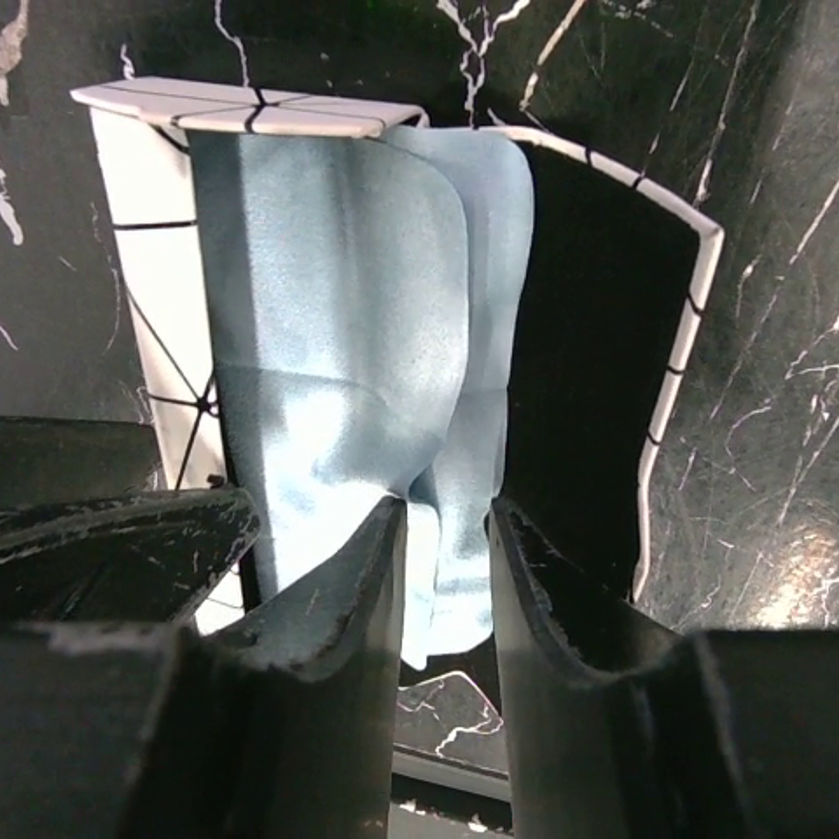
Along where the gripper points, the separation between its tips and the light blue cloth at column 366, row 261 is 24mm.
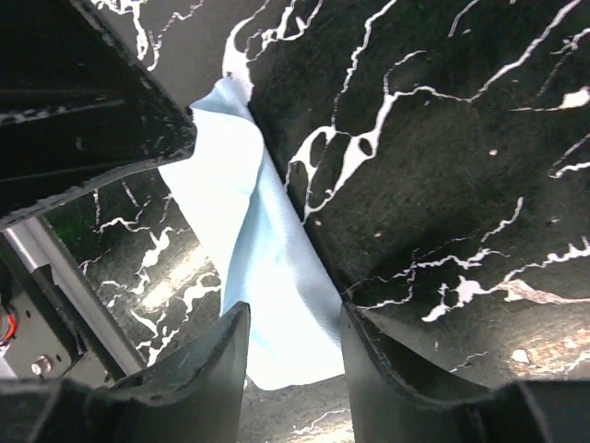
Along where the gripper points, the separation between its tips and the pale blue cloth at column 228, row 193 is 34mm.
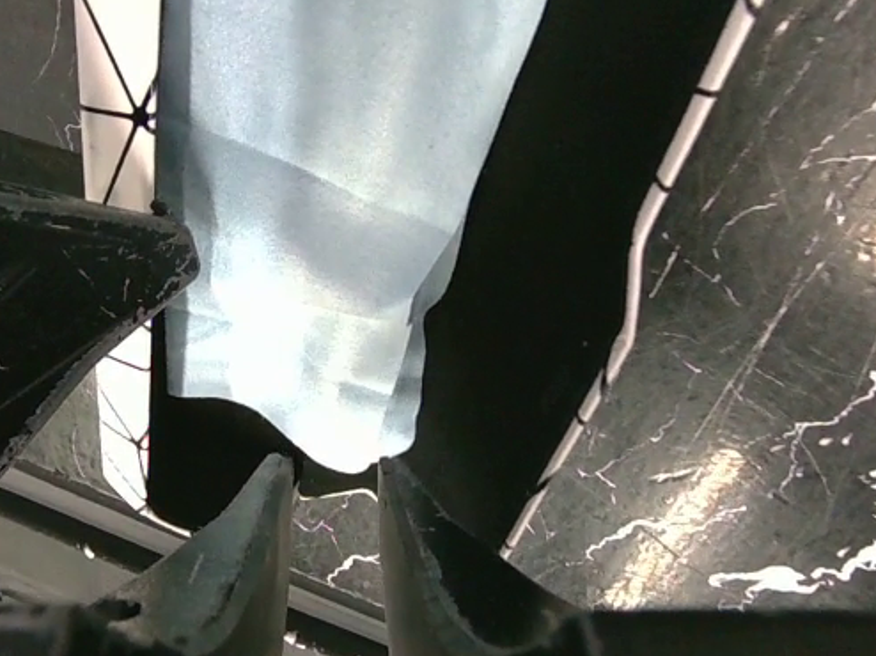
Along where the gripper points, the separation between its tips and the light blue cloth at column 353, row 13 is 29mm.
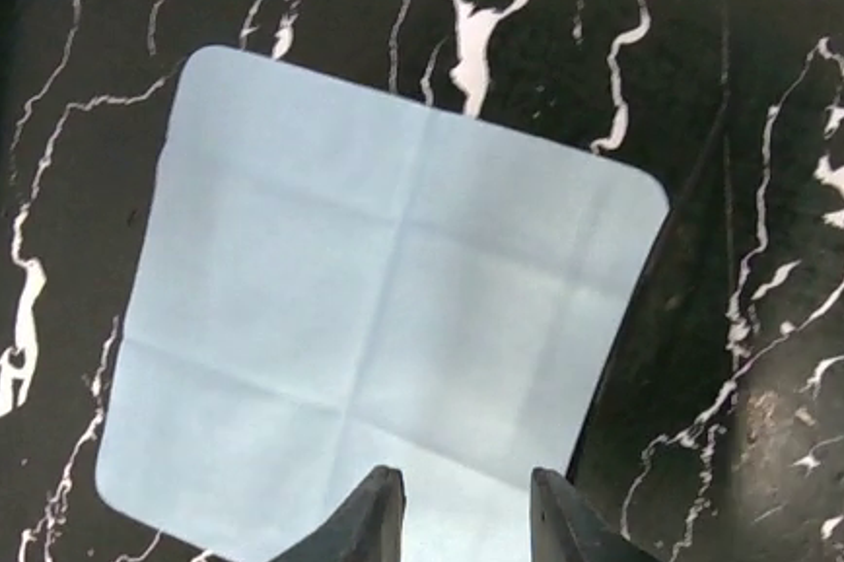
Along where the gripper points, the separation between its tips and the pale blue cloth at column 382, row 281 is 64mm.
